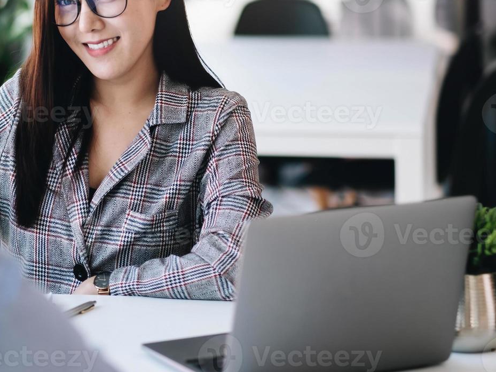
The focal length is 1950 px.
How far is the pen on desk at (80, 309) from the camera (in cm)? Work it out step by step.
Edges: (66, 315), (96, 302)
True size ≈ 4.5 cm
Size in the image = √((96 - 66)² + (315 - 302)²) = 33 px
Depth = focal length × true size / size in the image = 1950 × 4.5 / 33 = 265.9 cm
